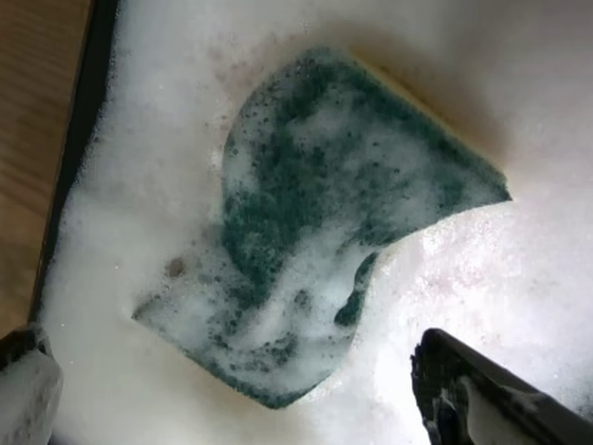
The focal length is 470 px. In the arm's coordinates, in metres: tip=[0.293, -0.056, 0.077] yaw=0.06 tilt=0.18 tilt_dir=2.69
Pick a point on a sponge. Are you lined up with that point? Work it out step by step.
Sponge: pixel (343, 216)
Spot straight below the gripper: (263, 202)
Error right in the image ≈ 0.028 m
Error up in the image ≈ -0.002 m
Image right, in the arm's axes = (cos(yaw), sin(yaw)) = (cos(0.06), sin(0.06)) = (0.998, 0.060)
Image up, in the arm's axes = (-sin(yaw), cos(yaw)) = (-0.060, 0.998)
Move = error right × image right + error up × image up = 0.028 × (0.998, 0.060) + (-0.002) × (-0.060, 0.998) = (0.028, 0.000) m
Goal = tip + move = (0.293, -0.056) + (0.028, 0.000) = (0.321, -0.056) m
Length of the move = √(0.028² + 0.000²) = 0.028 m
Lined up (within 0.02 m)? 0.028 ≥ 0.02, so no
